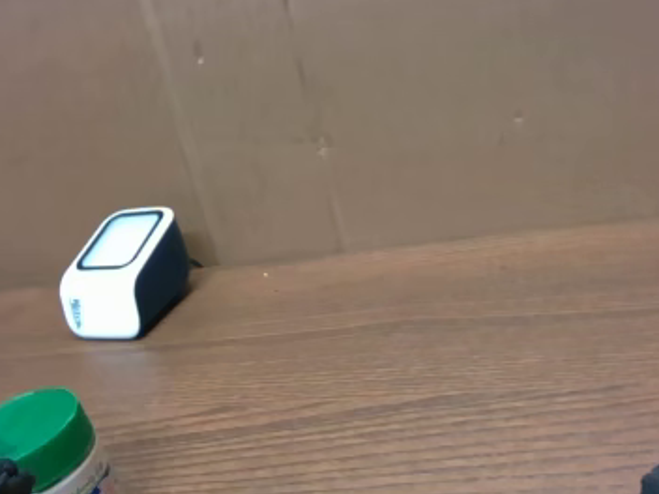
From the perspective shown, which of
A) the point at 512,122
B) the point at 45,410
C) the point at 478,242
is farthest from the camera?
the point at 478,242

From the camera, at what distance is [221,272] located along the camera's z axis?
684mm

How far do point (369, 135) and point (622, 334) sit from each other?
0.304m

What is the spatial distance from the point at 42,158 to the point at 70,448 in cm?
48.2

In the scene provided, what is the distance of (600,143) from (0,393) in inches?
23.07

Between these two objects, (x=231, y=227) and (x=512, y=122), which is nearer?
(x=512, y=122)

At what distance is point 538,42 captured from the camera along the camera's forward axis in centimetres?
53.8

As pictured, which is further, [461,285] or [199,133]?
[199,133]

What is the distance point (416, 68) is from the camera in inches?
22.43

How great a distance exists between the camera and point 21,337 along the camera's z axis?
63.4 centimetres

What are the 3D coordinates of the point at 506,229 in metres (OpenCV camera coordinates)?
(0.181, -0.018, 0.614)

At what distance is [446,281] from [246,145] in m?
0.254

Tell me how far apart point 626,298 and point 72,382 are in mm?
463

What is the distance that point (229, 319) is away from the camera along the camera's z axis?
571mm

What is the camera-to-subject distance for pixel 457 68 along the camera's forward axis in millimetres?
562

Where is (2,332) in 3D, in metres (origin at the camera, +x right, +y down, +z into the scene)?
(-0.352, 0.093, 0.660)

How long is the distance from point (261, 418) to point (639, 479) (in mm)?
240

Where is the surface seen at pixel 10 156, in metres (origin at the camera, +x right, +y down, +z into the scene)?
(-0.368, -0.104, 0.716)

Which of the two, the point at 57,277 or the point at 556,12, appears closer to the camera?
the point at 556,12

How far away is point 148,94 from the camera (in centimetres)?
64.1

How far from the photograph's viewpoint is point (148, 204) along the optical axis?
698 millimetres

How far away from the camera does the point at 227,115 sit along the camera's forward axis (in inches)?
24.83

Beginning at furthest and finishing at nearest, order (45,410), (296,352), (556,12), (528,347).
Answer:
(556,12) > (296,352) > (528,347) > (45,410)
